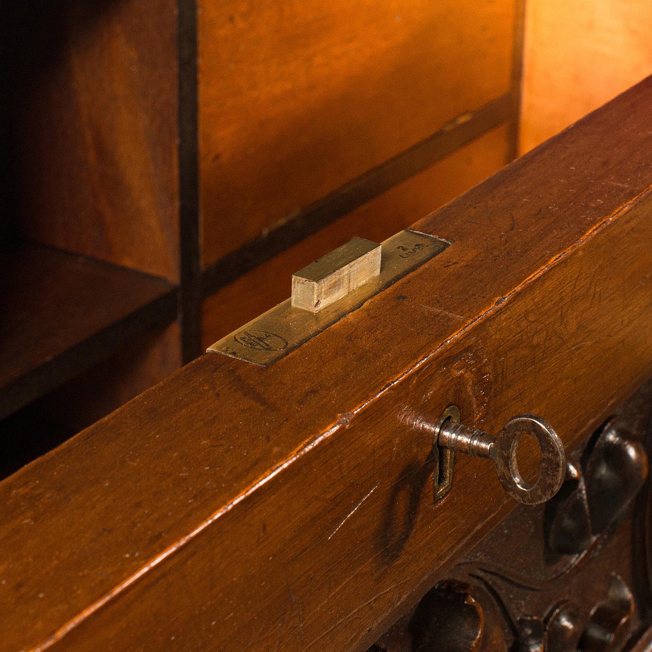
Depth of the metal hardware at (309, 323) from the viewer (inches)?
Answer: 13.7
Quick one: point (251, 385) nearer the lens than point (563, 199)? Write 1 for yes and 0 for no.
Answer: 1
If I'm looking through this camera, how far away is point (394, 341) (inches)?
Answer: 13.4
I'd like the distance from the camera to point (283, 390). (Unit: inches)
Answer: 12.8
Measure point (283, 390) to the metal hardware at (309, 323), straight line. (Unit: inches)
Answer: 1.0
